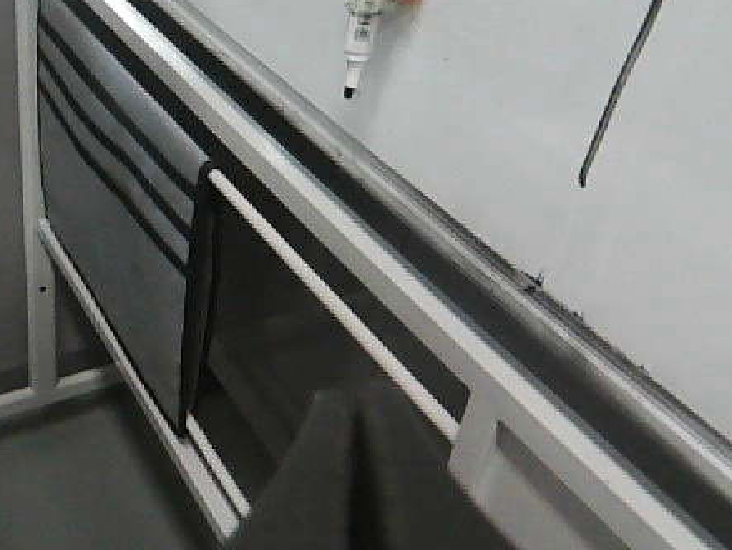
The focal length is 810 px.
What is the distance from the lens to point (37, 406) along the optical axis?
127.6cm

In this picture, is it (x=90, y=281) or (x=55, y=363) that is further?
(x=55, y=363)

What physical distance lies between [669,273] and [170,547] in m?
1.036

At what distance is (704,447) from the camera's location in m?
0.300

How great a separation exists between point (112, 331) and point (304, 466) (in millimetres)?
824

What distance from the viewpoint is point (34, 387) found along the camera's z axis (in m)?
1.253

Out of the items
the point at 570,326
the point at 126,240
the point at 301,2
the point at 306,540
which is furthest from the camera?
the point at 126,240

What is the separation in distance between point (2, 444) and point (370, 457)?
4.343 ft

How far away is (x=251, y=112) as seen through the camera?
1.781 feet

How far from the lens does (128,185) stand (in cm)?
72.4

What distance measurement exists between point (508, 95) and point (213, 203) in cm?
33.1

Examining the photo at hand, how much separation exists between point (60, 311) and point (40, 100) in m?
0.404

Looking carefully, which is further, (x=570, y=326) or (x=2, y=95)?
(x=2, y=95)

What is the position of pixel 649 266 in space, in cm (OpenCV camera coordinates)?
(10.5, -0.3, 30.3)

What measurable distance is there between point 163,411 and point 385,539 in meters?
0.741

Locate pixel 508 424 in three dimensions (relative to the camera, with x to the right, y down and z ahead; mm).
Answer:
(66, 69, 384)

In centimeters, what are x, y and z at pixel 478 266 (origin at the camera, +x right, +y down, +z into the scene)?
(5.2, -0.4, 37.7)

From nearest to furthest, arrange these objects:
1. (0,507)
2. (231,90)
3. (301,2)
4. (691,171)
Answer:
(691,171), (301,2), (231,90), (0,507)

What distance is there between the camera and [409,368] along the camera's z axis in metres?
0.452

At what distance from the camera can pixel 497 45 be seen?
1.114 ft

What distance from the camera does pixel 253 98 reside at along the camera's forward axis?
0.531 metres

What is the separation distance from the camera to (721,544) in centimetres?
31.7
